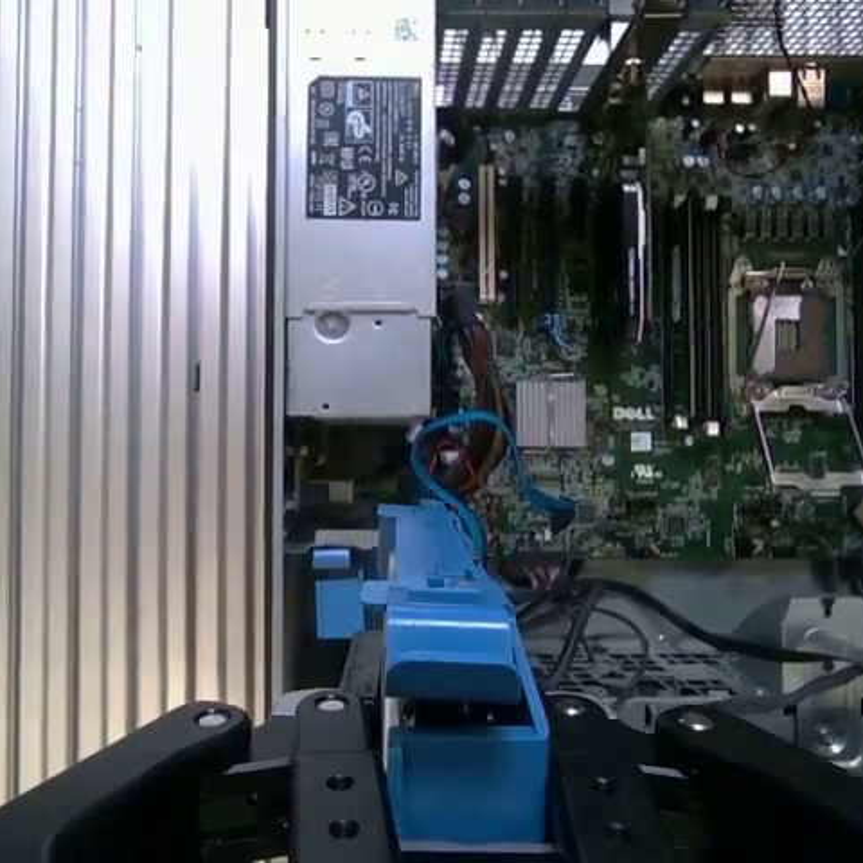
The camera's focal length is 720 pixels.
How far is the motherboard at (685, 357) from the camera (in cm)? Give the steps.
True size ~ 28.2 cm
Edges: (685, 119), (685, 556)
Size in pixels = 556 - 119 = 437 px
Depth = focal length * true size / size in pixels = 720 * 28.2 / 437 = 46.5 cm
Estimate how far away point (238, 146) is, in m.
0.477
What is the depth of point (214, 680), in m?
0.462
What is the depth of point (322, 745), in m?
0.101
